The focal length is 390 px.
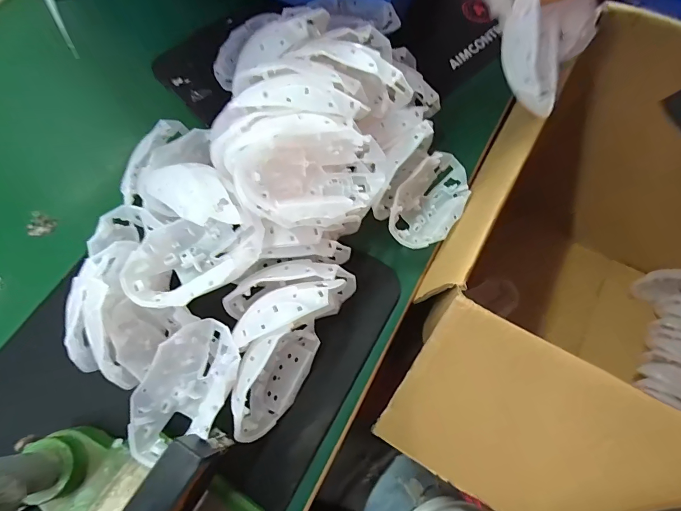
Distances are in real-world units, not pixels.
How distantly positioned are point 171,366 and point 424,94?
362 mm

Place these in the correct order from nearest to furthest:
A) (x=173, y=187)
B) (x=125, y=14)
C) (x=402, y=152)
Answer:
(x=173, y=187)
(x=402, y=152)
(x=125, y=14)

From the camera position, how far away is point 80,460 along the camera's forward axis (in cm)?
30.0

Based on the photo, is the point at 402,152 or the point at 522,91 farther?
the point at 402,152

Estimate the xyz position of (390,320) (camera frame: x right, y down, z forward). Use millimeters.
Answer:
(50, 66, 389)

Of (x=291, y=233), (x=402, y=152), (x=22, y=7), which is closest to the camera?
(x=291, y=233)

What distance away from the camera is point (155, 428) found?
317 mm

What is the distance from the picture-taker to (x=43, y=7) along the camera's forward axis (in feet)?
1.980

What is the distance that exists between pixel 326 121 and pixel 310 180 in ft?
0.160

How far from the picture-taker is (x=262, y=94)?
30.1cm

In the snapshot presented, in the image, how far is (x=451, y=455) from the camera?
382 mm

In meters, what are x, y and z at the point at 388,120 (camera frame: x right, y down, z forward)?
(0.048, -0.135, 0.385)

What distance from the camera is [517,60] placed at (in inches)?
12.66

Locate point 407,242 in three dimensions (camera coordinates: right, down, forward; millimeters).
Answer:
(67, -13, 383)

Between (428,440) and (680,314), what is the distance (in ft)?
1.815

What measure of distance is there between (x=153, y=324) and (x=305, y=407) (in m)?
0.156

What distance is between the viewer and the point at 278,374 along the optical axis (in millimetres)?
355

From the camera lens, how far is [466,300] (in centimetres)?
29.9

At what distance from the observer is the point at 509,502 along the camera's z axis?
0.375 metres

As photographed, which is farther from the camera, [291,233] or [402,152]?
[402,152]

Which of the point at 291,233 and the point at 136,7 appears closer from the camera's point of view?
the point at 291,233

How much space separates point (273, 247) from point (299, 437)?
172mm

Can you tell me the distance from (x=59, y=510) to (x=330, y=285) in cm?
27.1
